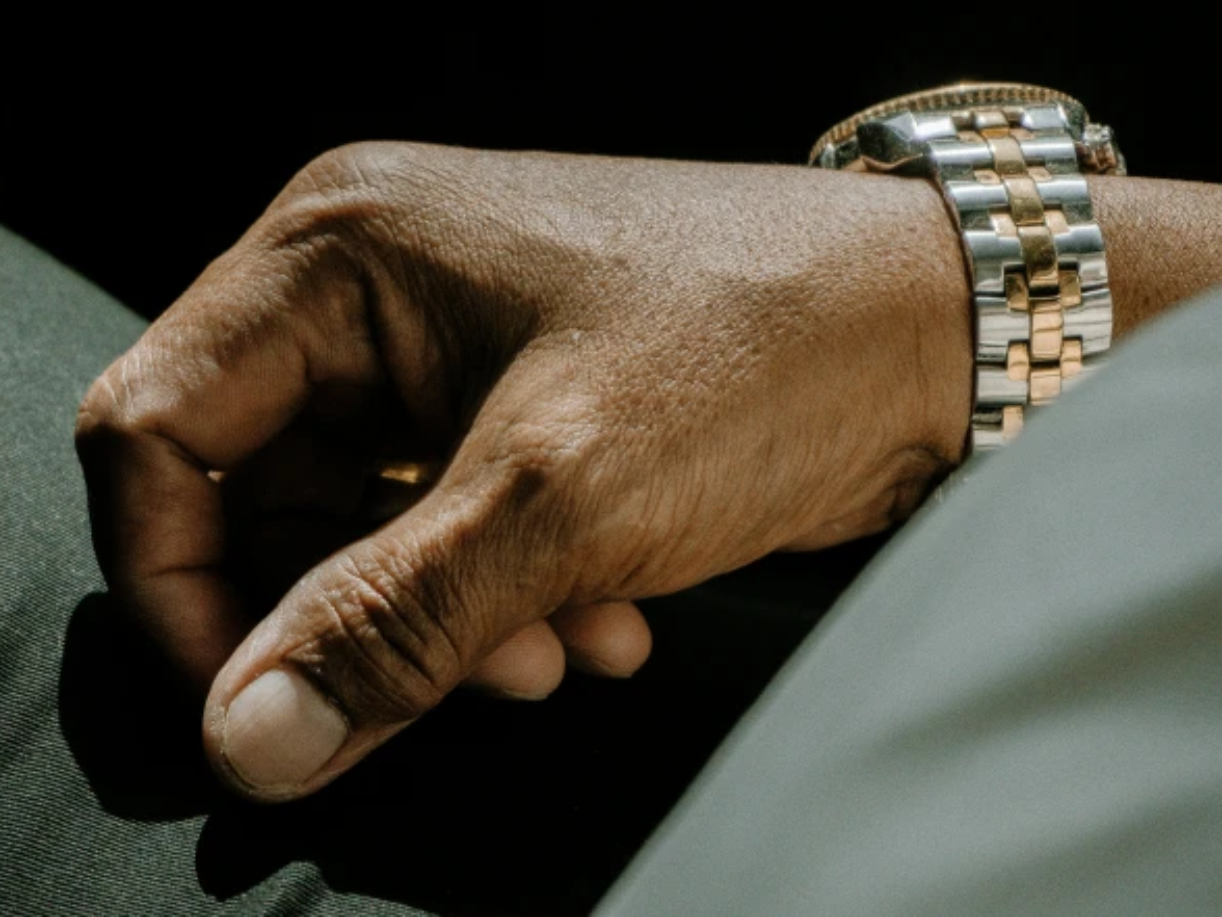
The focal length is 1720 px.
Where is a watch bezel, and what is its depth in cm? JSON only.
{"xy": [942, 102], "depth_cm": 25.2}
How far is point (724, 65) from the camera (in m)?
0.34
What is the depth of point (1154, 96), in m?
0.33
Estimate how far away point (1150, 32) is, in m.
0.33
